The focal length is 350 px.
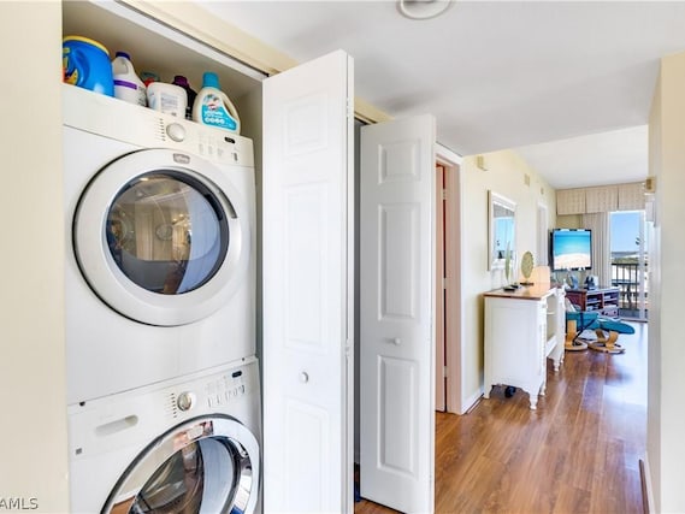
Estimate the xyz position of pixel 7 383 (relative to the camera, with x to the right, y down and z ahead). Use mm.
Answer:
(-468, 177, 487)

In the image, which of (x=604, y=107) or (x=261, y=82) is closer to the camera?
(x=261, y=82)

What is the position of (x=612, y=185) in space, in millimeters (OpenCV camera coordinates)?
(4723, -1243, 6284)

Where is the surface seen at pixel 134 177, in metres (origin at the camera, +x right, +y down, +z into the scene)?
(-0.59, -0.23, 1.00)

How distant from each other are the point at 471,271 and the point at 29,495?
2989 millimetres

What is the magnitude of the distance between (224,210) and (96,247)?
1.38ft

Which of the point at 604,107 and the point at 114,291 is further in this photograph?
the point at 604,107

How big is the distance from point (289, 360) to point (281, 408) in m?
0.18

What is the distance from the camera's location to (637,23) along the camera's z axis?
123 centimetres

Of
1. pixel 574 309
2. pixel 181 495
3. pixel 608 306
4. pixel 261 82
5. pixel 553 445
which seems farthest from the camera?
pixel 608 306

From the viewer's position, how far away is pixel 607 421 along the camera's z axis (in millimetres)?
2727

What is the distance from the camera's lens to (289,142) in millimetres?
1227

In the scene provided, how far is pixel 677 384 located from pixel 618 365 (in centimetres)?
329

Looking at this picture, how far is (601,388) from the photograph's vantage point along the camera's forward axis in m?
3.41

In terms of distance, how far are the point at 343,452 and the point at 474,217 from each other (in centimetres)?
253

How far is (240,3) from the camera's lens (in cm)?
112

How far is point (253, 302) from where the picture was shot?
132cm

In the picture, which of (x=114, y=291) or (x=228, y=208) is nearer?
(x=114, y=291)

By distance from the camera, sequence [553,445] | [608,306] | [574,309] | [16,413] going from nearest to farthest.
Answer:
[16,413] < [553,445] < [574,309] < [608,306]

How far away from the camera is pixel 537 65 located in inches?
59.2

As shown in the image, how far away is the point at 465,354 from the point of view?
291 centimetres

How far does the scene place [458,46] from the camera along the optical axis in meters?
1.36

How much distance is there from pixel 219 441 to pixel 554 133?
102 inches
